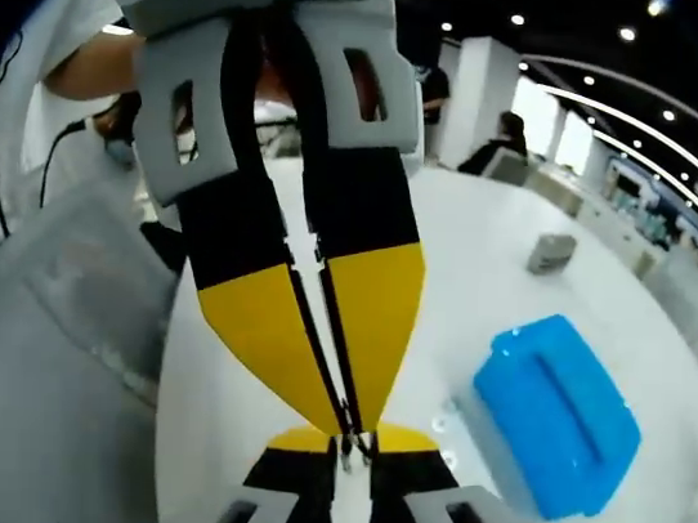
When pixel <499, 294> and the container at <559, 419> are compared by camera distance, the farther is pixel <499, 294>.
